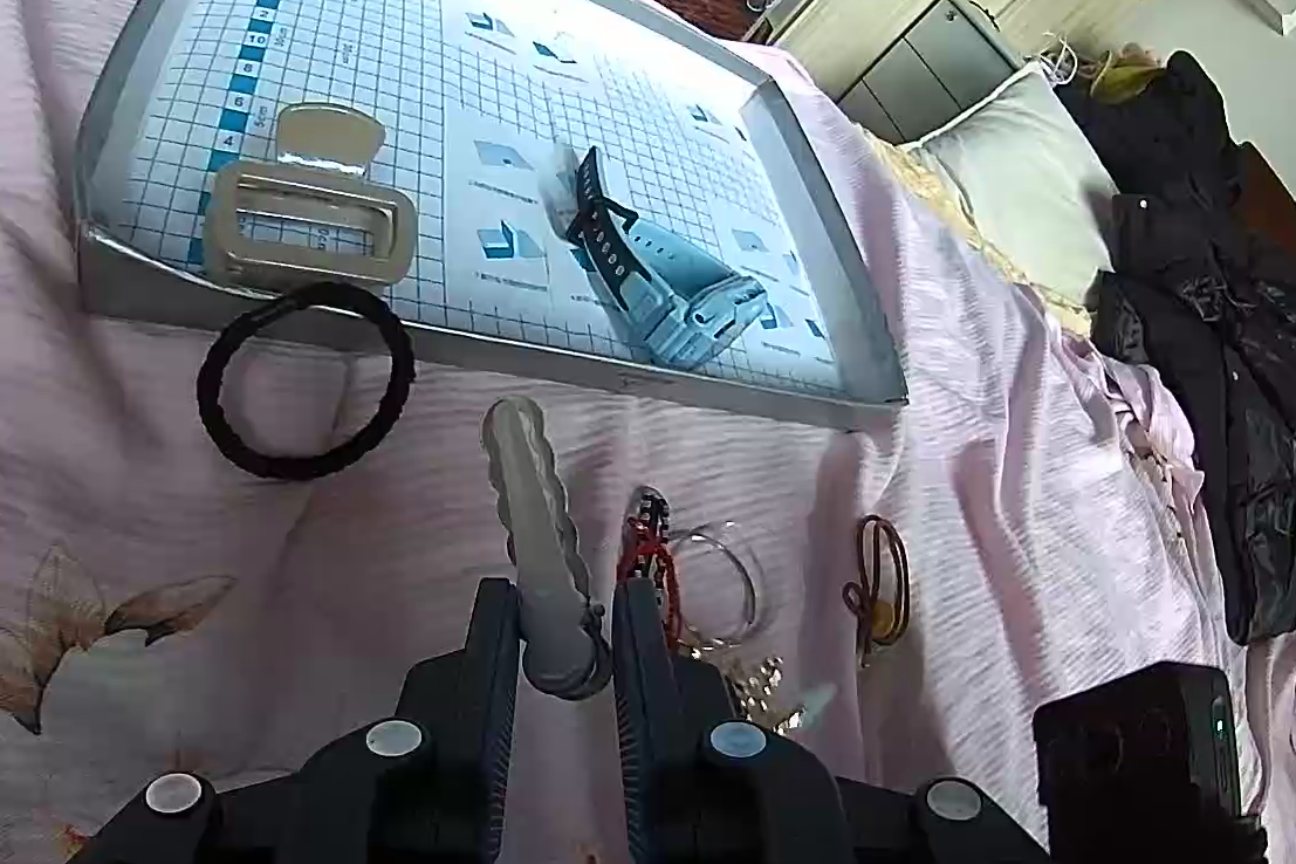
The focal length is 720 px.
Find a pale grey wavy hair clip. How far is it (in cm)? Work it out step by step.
Location: (537, 518)
Edges: (508, 554), (578, 541)
Apparent size = sqrt((578 - 508)**2 + (554 - 541)**2) = 71 px
Real size ~ 1.3 cm
Distance from the camera = focal length * real size / apparent size = 720 * 1.3 / 71 = 13.2 cm
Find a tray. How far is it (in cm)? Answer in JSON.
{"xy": [836, 237], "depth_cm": 38.0}
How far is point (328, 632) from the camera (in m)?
0.162
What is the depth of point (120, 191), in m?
0.189
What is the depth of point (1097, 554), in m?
0.413
